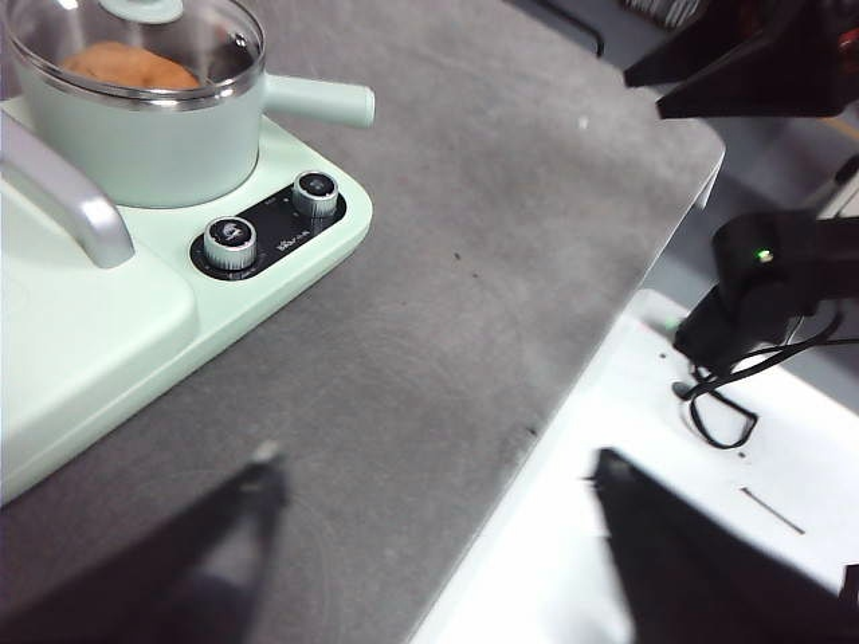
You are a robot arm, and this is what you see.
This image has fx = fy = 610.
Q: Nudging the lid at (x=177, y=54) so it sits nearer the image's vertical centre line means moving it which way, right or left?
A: right
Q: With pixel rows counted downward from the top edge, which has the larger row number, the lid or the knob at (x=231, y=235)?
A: the knob
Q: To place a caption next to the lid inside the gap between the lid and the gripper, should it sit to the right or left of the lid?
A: right
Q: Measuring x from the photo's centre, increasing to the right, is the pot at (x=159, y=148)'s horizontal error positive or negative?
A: negative
